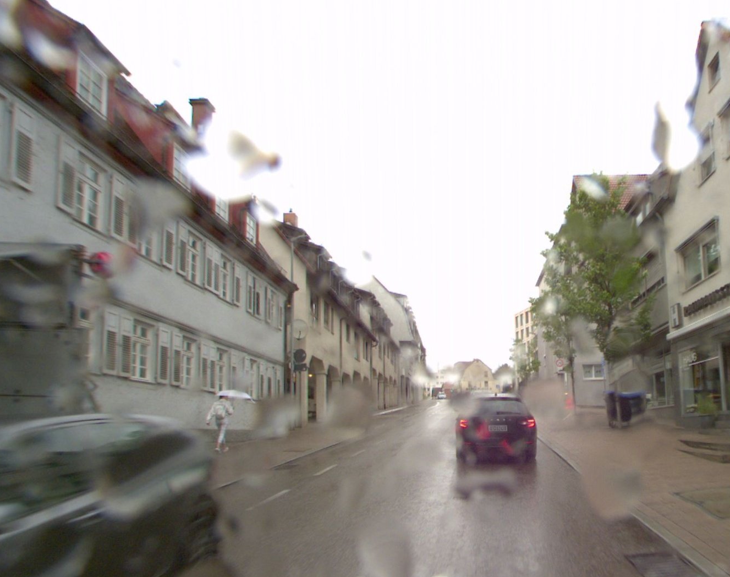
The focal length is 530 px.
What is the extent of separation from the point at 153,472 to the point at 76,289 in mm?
4481

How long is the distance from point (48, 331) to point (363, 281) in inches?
2248

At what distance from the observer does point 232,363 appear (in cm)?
1847

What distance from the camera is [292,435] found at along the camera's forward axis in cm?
2070

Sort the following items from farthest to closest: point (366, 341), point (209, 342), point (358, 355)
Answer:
point (366, 341), point (358, 355), point (209, 342)

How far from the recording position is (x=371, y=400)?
43.2 m

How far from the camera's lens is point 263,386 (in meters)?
20.7

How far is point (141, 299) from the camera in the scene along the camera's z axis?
557 inches

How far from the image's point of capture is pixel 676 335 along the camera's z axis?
607 inches

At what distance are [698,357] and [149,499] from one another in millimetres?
17662

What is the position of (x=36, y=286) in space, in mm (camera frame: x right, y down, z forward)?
(-3908, 73, 7850)

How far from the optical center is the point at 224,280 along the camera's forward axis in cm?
1898

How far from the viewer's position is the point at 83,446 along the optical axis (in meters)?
3.79

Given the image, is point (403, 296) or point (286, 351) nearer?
point (286, 351)

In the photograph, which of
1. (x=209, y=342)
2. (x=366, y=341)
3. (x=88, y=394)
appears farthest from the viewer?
(x=366, y=341)

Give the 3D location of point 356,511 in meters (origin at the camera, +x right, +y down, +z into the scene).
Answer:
(-0.11, 2.78, 6.66)

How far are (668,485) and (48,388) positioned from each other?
8.26 meters

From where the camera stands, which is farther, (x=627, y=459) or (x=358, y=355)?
(x=358, y=355)

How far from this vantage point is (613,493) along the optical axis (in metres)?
6.62

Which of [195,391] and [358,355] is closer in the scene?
[195,391]

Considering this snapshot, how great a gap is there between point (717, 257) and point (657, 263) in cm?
399

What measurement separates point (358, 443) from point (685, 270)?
12.0 metres

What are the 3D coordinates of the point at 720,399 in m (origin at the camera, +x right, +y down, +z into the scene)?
(10.07, 2.95, 13.20)
